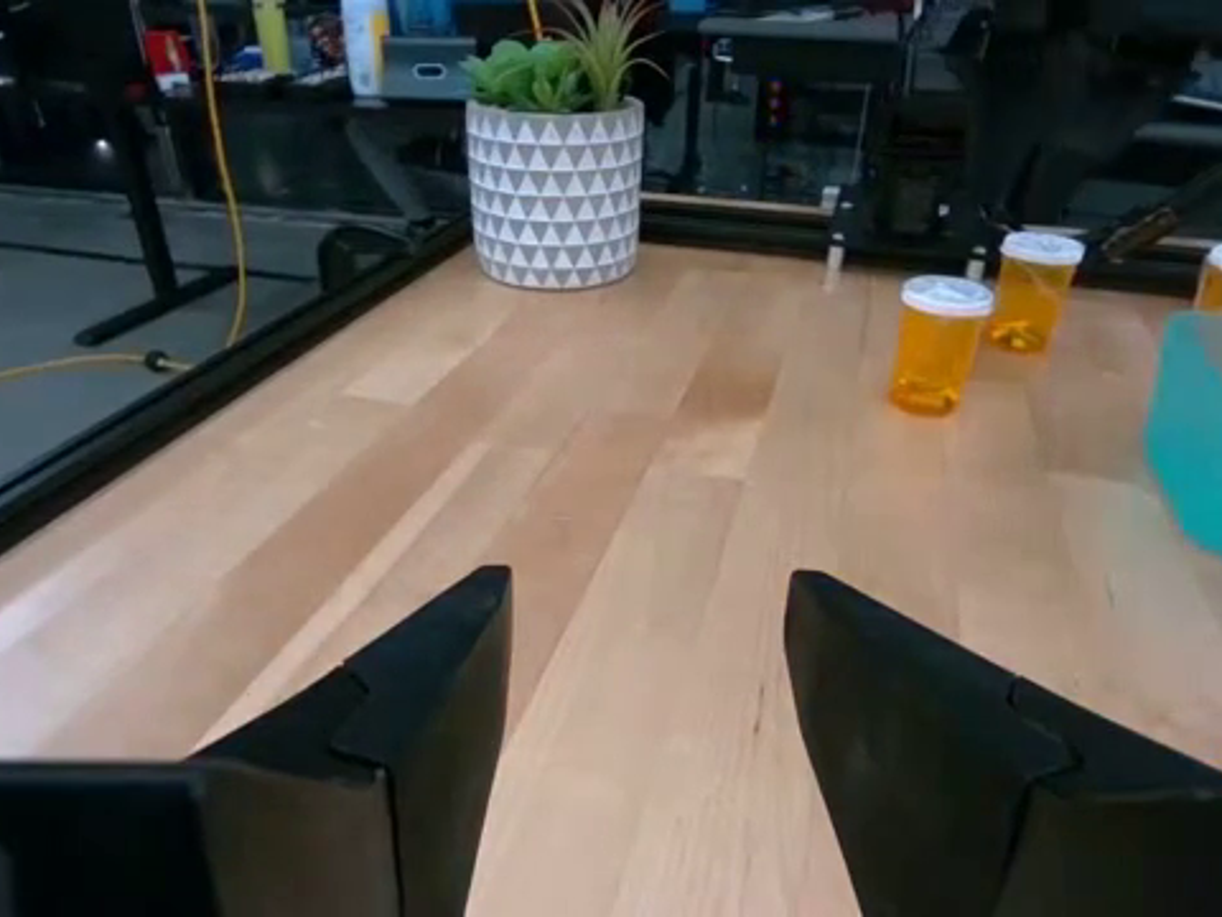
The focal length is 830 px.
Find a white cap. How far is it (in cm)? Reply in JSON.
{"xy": [948, 296], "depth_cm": 43.7}
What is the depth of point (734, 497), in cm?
38.8
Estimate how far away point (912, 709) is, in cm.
7.3
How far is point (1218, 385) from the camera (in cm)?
34.2
